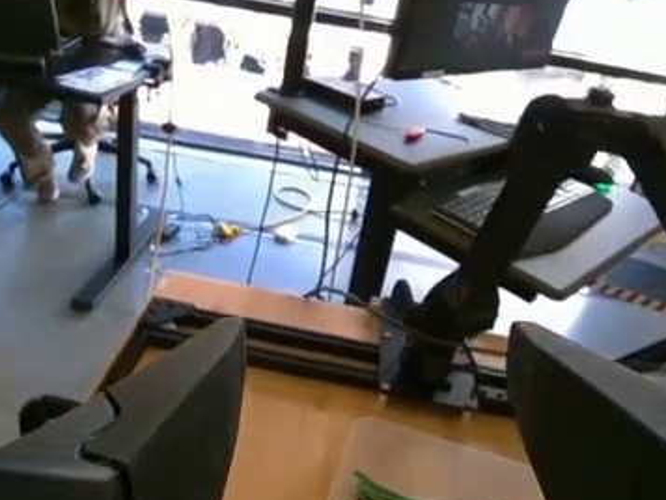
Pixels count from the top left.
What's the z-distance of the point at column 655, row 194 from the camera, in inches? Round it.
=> about 19 inches
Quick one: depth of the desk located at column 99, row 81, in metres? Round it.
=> about 1.87 metres
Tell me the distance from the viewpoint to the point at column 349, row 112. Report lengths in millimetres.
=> about 1284 millimetres
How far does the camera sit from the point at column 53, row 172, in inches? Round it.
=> about 105 inches
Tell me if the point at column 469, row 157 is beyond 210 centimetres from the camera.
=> nope
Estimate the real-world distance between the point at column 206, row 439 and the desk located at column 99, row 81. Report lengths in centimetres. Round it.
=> about 200 centimetres
